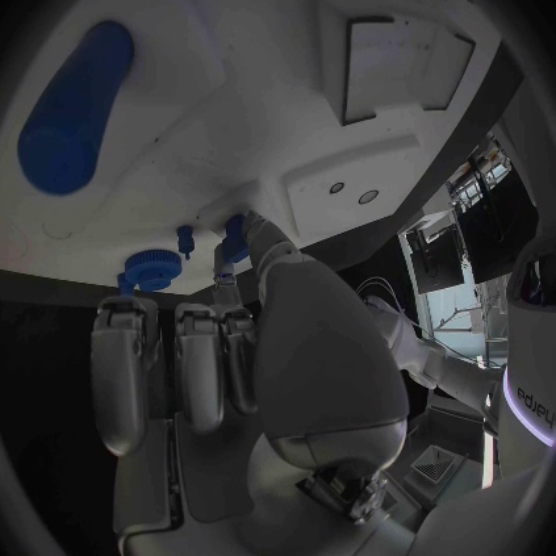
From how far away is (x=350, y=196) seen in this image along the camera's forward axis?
0.151 metres

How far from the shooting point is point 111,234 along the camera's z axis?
0.306ft

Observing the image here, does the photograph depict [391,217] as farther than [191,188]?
Yes

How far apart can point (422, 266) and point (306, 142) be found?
66.56 inches

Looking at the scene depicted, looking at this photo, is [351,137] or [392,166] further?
[392,166]

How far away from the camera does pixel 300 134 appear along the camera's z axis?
8.8 centimetres

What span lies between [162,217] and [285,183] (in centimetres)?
9.1

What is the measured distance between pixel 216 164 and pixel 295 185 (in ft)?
0.181

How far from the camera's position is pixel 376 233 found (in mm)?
322

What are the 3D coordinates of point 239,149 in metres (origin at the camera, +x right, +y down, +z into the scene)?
(-0.020, -0.056, 0.085)

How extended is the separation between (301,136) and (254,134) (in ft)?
0.091

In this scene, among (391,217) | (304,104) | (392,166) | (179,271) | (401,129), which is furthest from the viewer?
(391,217)

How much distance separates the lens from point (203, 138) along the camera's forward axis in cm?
7.1

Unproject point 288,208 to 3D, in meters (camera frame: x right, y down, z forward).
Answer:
(0.010, -0.051, 0.156)

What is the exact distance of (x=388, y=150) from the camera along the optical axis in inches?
4.09

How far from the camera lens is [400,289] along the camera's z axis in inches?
45.09

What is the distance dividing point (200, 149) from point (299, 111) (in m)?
0.052

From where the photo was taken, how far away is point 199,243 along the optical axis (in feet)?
0.529

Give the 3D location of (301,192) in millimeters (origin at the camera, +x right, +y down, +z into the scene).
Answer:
(18, -52, 128)

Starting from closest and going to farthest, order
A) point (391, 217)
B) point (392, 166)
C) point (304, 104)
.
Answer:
point (304, 104), point (392, 166), point (391, 217)

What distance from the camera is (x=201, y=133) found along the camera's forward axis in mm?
68

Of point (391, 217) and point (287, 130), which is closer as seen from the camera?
point (287, 130)
